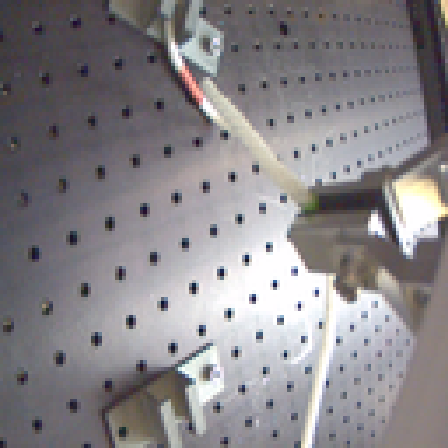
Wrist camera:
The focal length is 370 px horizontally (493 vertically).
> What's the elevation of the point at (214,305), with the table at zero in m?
The point at (214,305) is 0.000 meters above the table.
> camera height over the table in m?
The lens's height over the table is 0.223 meters.
